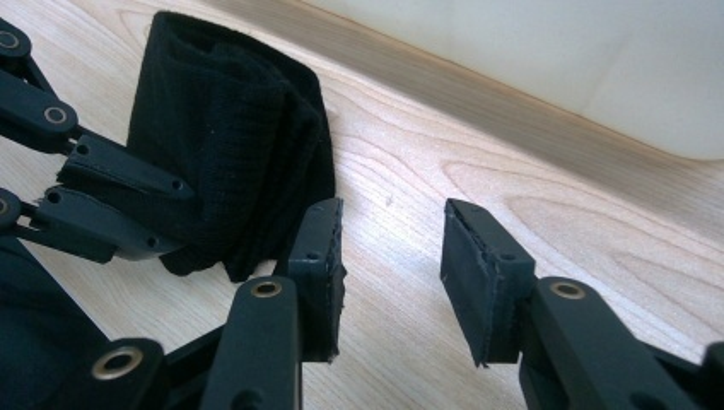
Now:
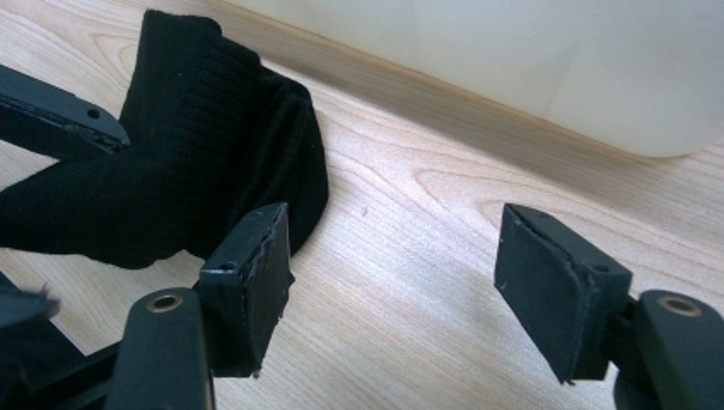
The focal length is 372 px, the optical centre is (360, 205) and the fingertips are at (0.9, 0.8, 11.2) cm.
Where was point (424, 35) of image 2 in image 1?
[461, 22]
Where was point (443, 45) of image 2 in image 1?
[480, 33]
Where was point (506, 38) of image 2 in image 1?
[550, 28]
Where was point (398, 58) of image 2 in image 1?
[430, 46]
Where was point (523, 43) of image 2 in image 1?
[568, 34]
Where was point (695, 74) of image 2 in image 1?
out of view
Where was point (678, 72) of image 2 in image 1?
out of view
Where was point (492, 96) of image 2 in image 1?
[527, 89]
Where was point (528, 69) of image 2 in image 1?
[570, 61]
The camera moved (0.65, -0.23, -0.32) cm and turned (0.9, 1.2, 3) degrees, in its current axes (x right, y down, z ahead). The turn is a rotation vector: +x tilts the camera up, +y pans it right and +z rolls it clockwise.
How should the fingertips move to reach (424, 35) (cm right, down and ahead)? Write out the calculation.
In image 1: (461, 22)
Lens distortion: small
With the camera's turn undone = (461, 22) rotated by (-0.9, -1.2, -3) degrees = (443, 25)
Disparity in x = 443 − 424 = 19 px
Pixels from centre = 443 − 360 = 83 px
Depth = (focal length × move right − pixels from centre × move ahead) ÷ disparity = (372 × 0.65 − 83 × (-0.32)) ÷ 19 = (241.8 − (-26.56)) ÷ 19 = 268.36 ÷ 19 = 14.1 cm
Right of the camera = (x − centre x) × depth ÷ focal length = (424 − 360) × 14.1 ÷ 372 = 2.4 cm
Down from the camera = (y − centre y) × depth ÷ focal length = (35 − 205) × 14.1 ÷ 372 = -6.4 cm
Offset = (right, down, depth) − fingertips = (2.4, -6.4, 14.1) − (0.9, 0.8, 11.2) = (1.5, -7.2, 2.9) cm
Between the fingers? no
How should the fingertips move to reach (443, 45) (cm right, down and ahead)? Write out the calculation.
In image 1: (480, 33)
Lens distortion: small
With the camera's turn undone = (480, 33) rotated by (-0.9, -1.2, -3) degrees = (462, 35)
Disparity in x = 462 − 443 = 19 px
Pixels from centre = 462 − 360 = 102 px
Depth = (focal length × move right − pixels from centre × move ahead) ÷ disparity = (372 × 0.65 − 102 × (-0.32)) ÷ 19 = (241.8 − (-32.64)) ÷ 19 = 274.44 ÷ 19 = 14.4 cm
Right of the camera = (x − centre x) × depth ÷ focal length = (443 − 360) × 14.4 ÷ 372 = 3.2 cm
Down from the camera = (y − centre y) × depth ÷ focal length = (45 − 205) × 14.4 ÷ 372 = -6.2 cm
Offset = (right, down, depth) − fingertips = (3.2, -6.2, 14.4) − (0.9, 0.8, 11.2) = (2.3, -7.0, 3.2) cm
Between the fingers? no
